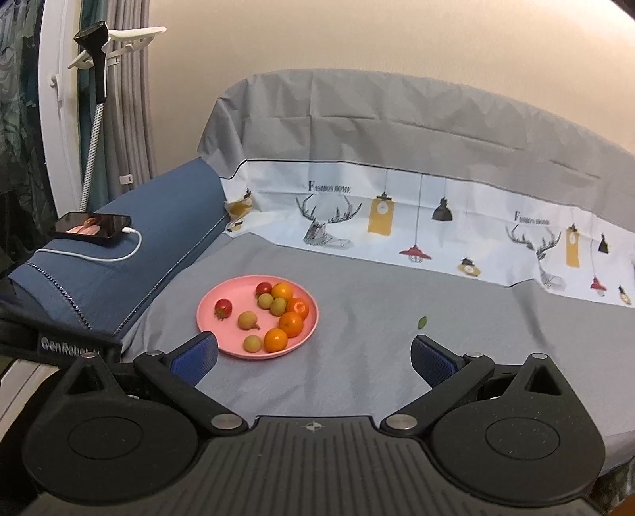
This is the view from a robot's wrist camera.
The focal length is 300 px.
- viewer distance to the phone near (x=93, y=226) (millimeters): 388
- depth of the small green leaf near (x=421, y=322) (millimeters): 503
- the printed sheet near (x=397, y=210) observed depth (millimeters): 773
- estimated 3D distance, the phone near (x=93, y=226) to the printed sheet near (x=397, y=210) (millimeters): 706
- range to the blue cushion near (x=119, y=270) (millimeters): 384
- the spot at (x=153, y=156) farther than the spot at (x=224, y=199) by (millimeters): 309
- distance from camera to the spot at (x=352, y=393) (millimeters): 377
